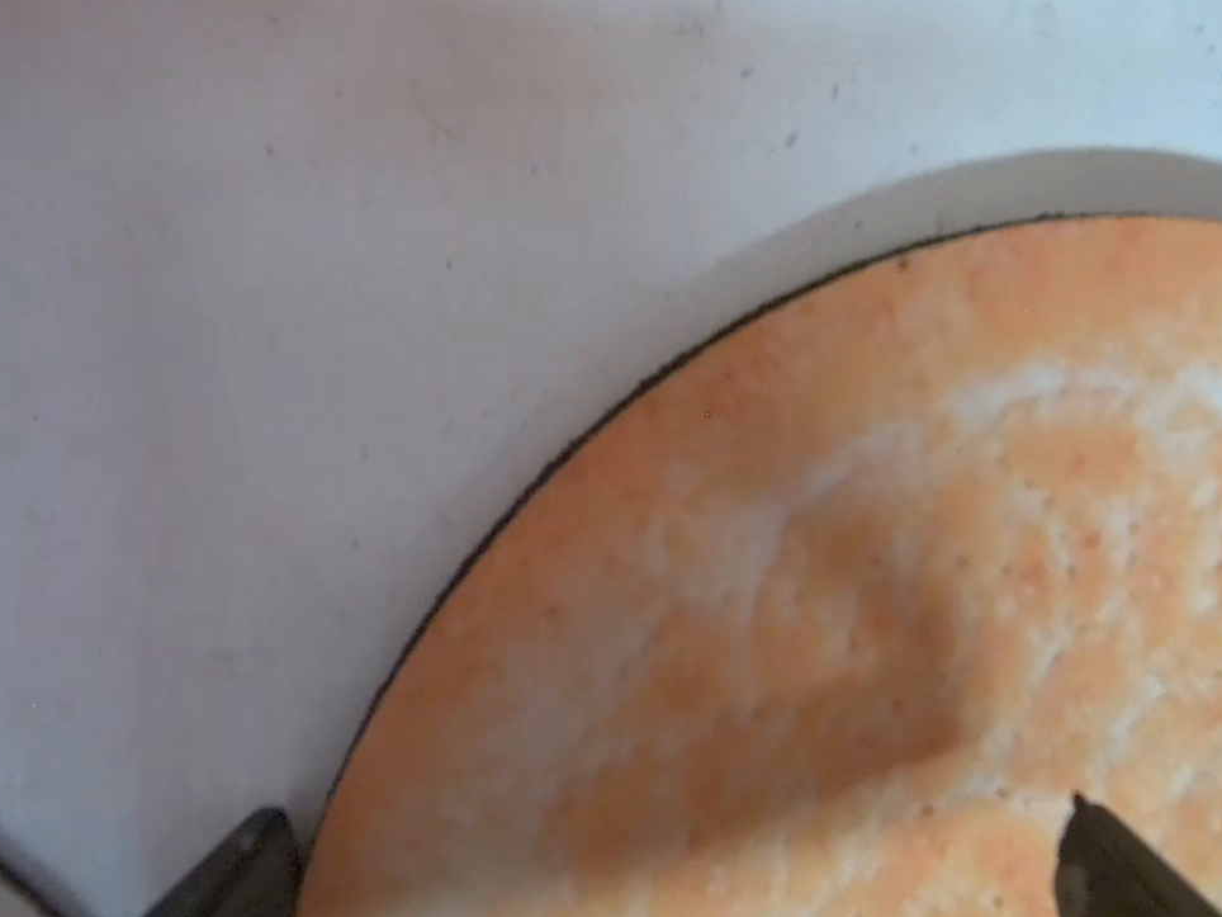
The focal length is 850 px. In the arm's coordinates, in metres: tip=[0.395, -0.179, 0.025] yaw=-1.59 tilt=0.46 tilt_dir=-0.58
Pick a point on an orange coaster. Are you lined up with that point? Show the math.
Orange coaster: pixel (1130, 511)
Going straight down, the gripper lands at: (649, 814)
Offset right in the image ≈ 0.066 m
Offset up in the image ≈ 0.032 m
Image right, in the arm's axes = (cos(yaw), sin(yaw)) = (cos(-1.59), sin(-1.59)) = (-0.019, -1.000)
Image up, in the arm's axes = (-sin(yaw), cos(yaw)) = (1.000, -0.019)
Move = offset right * image right + offset up * image up = 0.066 * (-0.019, -1.000) + 0.032 * (1.000, -0.019) = (0.031, -0.067) m
New position = tip + move = (0.395, -0.179) + (0.031, -0.067) = (0.426, -0.246) m
Distance to move = sqrt(0.031^2 + (-0.067)^2) = 0.074 m
Lined up (within 0.02 m)? 0.074 >= 0.02, so no
